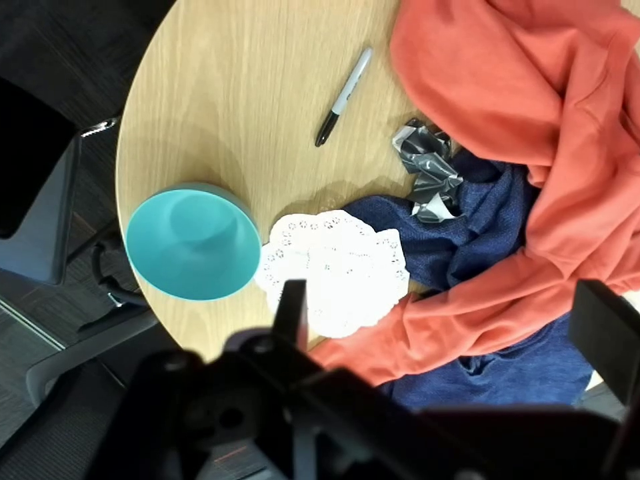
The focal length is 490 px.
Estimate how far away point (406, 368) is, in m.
0.745
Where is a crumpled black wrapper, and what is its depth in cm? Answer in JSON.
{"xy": [429, 171], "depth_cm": 62.0}
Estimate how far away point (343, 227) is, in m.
0.668
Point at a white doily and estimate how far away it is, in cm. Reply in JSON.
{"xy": [342, 274], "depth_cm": 70.2}
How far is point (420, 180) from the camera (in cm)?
63.5
